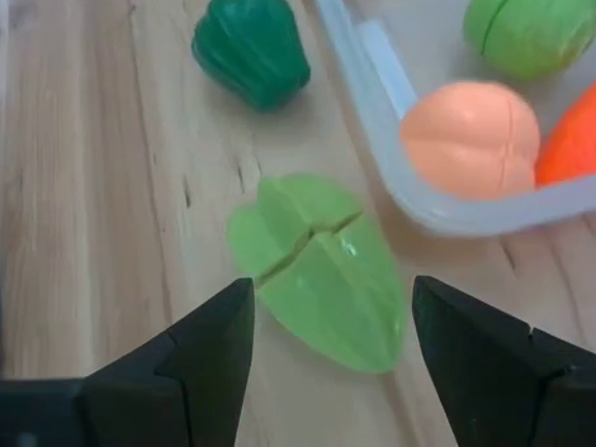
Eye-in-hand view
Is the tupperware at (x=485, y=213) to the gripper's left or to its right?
right
